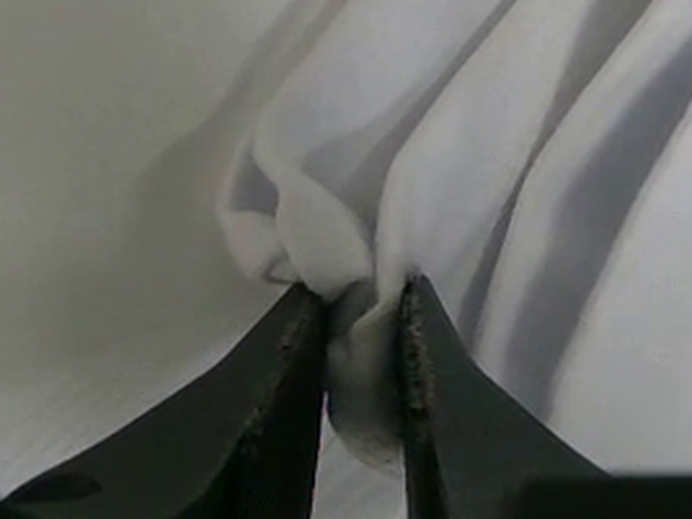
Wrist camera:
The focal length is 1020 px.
- depth from camera for pixel [623, 45]
Use centimetres. Leave out the unit.
= 15.5
- How far off is pixel [34, 156] from whoever took this picture in centimetres? Leave out the unit.
= 13.7
- Please estimate how far pixel [34, 156] lies from pixel [3, 16]. Use centimetres. Leave out the unit.
= 1.9
- Check if pixel [442, 411] is closer to camera than pixel [153, 47]. Write 1 for yes and 0 for no.
= 1
